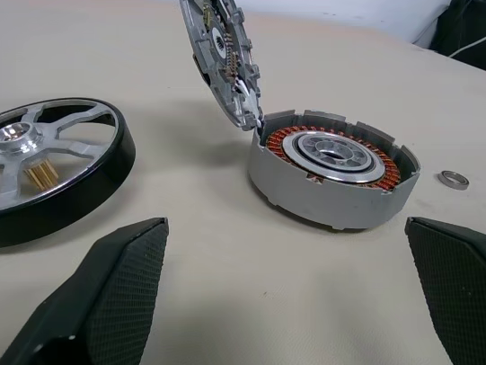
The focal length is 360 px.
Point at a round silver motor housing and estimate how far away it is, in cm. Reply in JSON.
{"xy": [340, 205], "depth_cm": 17.1}
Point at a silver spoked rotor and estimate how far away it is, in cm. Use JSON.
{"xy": [13, 142], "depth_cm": 14.3}
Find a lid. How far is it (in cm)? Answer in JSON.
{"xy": [221, 45], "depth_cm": 17.7}
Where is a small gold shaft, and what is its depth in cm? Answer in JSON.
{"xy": [41, 175], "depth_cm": 15.1}
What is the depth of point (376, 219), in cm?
18.0
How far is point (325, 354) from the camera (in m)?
0.13
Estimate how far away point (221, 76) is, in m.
0.16
